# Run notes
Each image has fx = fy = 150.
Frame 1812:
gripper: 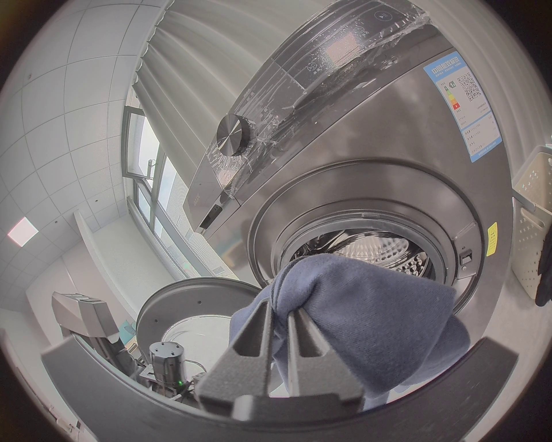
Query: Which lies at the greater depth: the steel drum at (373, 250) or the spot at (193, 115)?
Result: The spot at (193, 115) is deeper.
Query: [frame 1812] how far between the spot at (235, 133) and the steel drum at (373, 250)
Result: About 0.561 metres.
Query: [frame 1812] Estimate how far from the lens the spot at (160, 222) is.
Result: Estimated at 2.253 metres.
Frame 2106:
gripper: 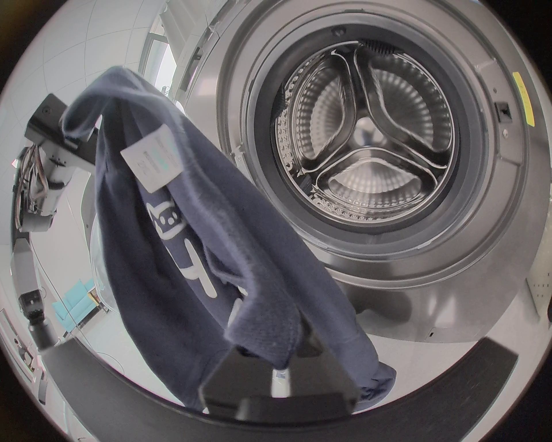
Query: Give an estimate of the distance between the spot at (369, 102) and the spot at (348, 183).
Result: About 0.248 metres apart.
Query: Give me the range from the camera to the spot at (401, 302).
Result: I'd say 0.194 metres.
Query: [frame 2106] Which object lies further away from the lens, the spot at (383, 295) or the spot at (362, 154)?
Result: The spot at (362, 154).
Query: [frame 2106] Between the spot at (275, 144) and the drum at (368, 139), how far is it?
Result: Approximately 0.268 metres.
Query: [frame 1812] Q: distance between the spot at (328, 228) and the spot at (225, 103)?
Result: 0.883 metres or so.
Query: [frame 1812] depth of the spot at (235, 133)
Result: That's 0.173 metres.
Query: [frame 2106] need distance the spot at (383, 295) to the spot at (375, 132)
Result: Around 0.386 metres.
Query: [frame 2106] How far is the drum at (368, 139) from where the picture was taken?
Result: It's roughly 0.335 metres from the lens.
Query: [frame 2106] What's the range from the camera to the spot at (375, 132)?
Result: Approximately 0.313 metres.
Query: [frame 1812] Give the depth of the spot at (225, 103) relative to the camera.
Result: About 0.670 metres from the camera.
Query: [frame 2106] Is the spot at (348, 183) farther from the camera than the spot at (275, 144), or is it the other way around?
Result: The spot at (348, 183).
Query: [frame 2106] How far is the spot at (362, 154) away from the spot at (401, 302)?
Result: 0.378 metres
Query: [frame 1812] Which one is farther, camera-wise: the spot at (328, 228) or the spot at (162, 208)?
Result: The spot at (162, 208) is deeper.
